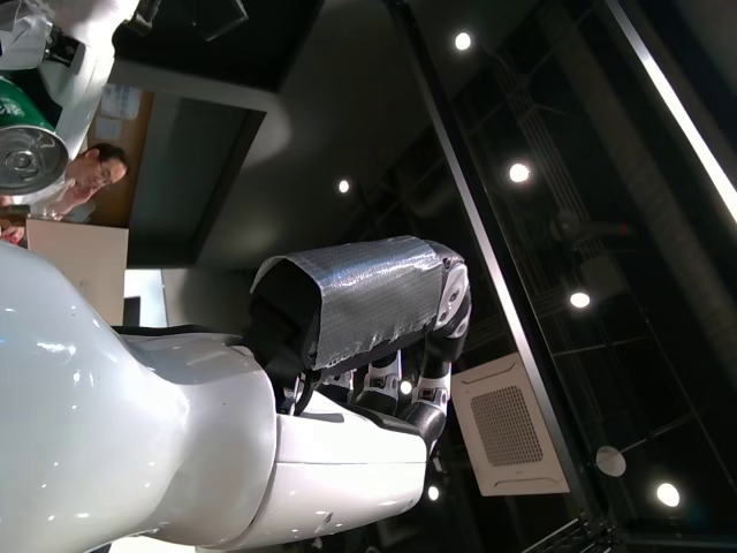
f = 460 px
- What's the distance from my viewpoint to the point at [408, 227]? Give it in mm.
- 4286 mm from the camera.
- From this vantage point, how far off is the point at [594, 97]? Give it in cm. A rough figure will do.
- It's about 294 cm away.
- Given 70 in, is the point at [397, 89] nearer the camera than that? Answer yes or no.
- No.
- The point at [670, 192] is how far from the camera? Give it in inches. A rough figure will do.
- It's 103 in away.
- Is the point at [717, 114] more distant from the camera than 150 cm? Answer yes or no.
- Yes.
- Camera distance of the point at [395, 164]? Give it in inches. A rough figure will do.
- Close to 172 in.
